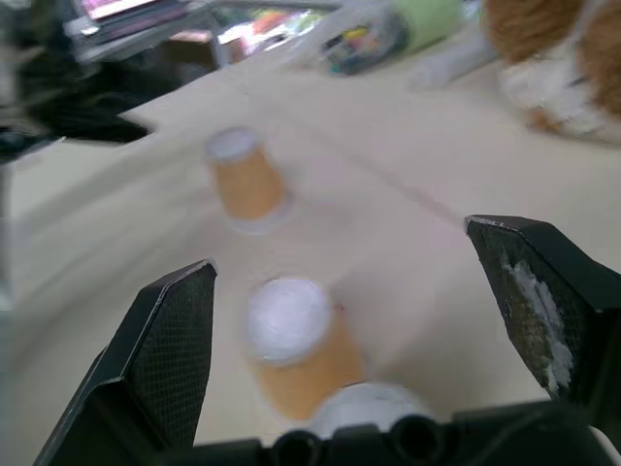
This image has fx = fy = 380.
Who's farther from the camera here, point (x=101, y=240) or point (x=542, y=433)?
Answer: point (x=101, y=240)
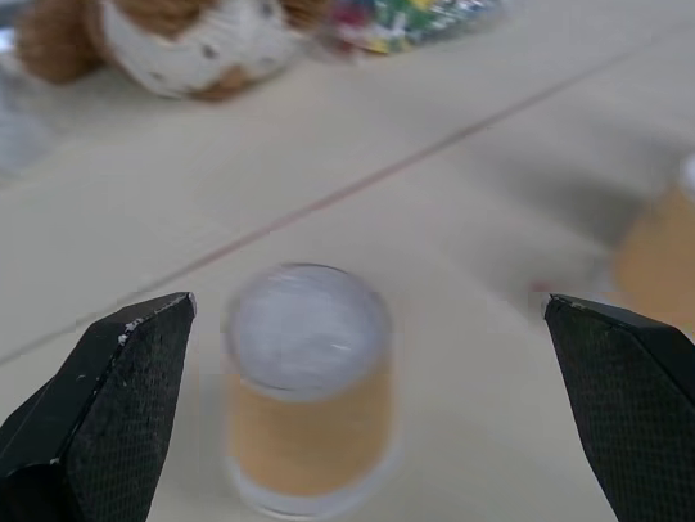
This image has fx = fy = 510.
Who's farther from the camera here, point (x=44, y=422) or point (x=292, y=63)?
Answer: point (x=292, y=63)
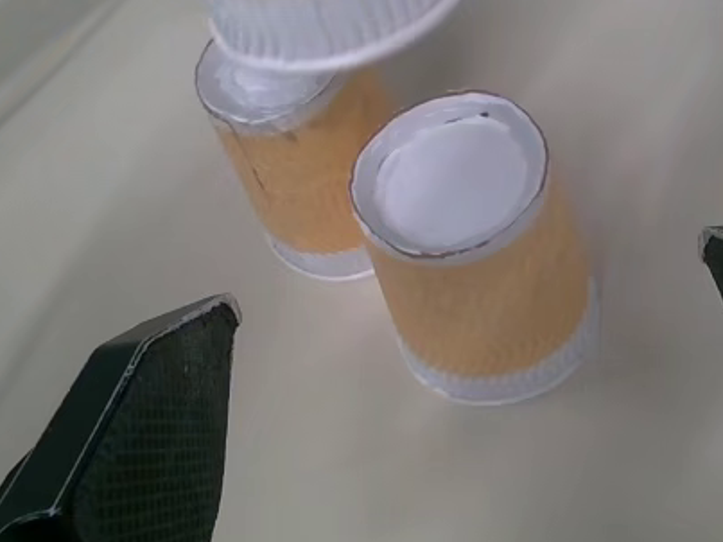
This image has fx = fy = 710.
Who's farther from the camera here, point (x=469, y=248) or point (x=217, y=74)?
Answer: point (x=217, y=74)
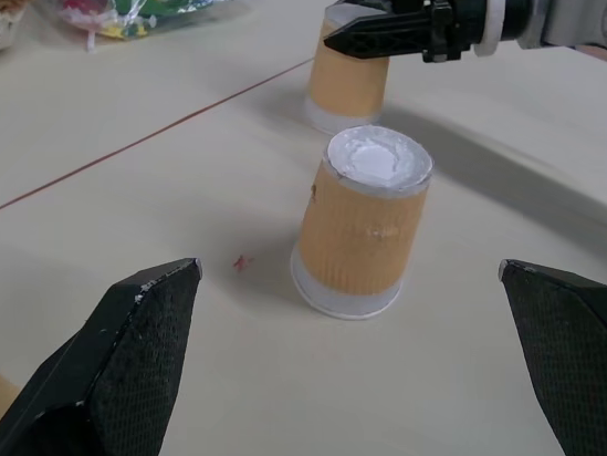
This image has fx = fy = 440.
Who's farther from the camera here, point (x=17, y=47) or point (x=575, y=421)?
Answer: point (x=17, y=47)
